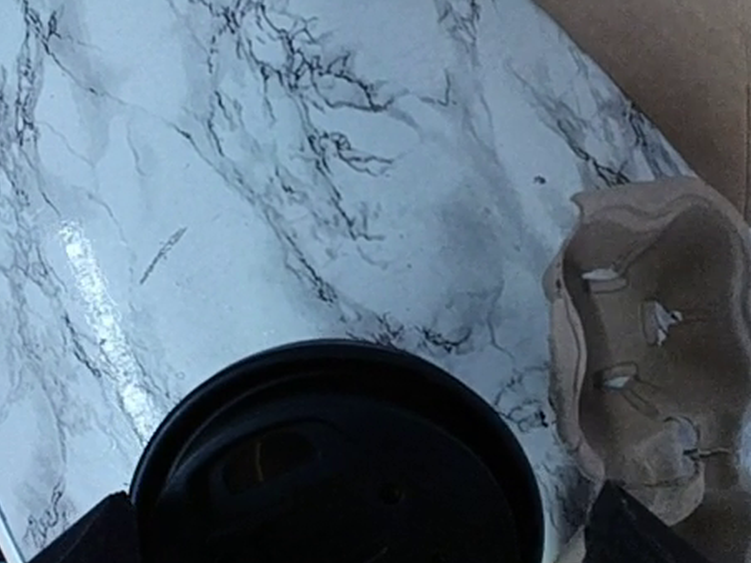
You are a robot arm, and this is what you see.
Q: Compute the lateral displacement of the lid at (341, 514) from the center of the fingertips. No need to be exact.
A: 4 millimeters to the left
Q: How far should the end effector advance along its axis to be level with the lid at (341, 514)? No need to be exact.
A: 6 millimeters
